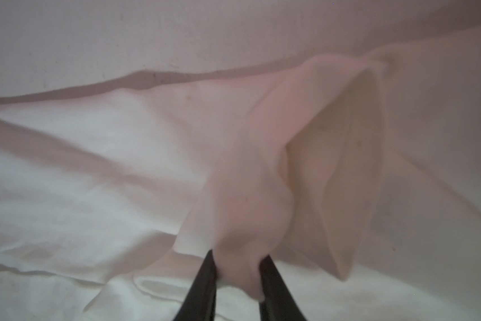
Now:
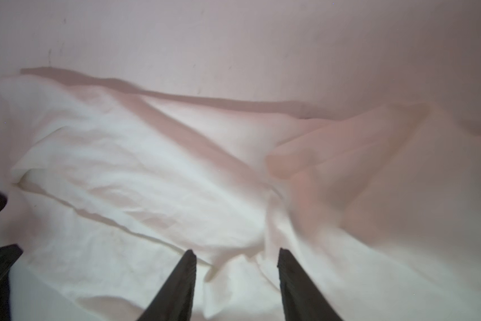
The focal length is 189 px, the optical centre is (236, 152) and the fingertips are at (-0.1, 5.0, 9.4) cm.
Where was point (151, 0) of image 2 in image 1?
out of view
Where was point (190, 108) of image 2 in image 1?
[29, 107]
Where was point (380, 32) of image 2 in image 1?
out of view
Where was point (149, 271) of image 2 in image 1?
[52, 310]
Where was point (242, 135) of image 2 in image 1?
[92, 126]
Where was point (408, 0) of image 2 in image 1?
out of view
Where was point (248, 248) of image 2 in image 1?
[138, 254]
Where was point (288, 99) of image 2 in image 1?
[137, 69]
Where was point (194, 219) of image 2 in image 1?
[78, 238]
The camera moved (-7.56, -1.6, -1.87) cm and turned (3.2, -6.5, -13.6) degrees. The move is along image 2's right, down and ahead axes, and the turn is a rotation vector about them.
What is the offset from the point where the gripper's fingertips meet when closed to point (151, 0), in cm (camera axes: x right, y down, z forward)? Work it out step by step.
Same point in image 1: out of view, so can't triangulate
Depth by eye ≈ 18.1 cm
Right of the camera ≈ -8.1 cm
Down from the camera ≈ -13.6 cm
Offset = (right, down, depth) - fingertips = (-8.1, -13.6, 18.1) - (-0.1, 5.0, 9.4) = (-8.0, -18.6, 8.7) cm
Between the fingers? no
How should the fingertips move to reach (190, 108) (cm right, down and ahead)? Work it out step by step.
Same point in image 1: (29, 107)
Lens distortion: small
Corrected for the turn = (29, 107) rotated by (-3.2, 6.5, 13.6) degrees = (86, 83)
Disparity in x = 86 - 190 = -104 px
Pixels from centre = 86 - 236 = -150 px
Depth = (focal length * move right - pixels from centre * move ahead) / disparity = (189 * (-7.56) - (-150) * (-1.87)) / (-104) = (-1428.84 - 280.5) / (-104) = -1709.34 / (-104) = 16.4 cm
Right of the camera ≈ -4.0 cm
Down from the camera ≈ -3.6 cm
Offset = (right, down, depth) - fingertips = (-4.0, -3.6, 16.4) - (-0.1, 5.0, 9.4) = (-3.9, -8.6, 7.0) cm
Between the fingers? no
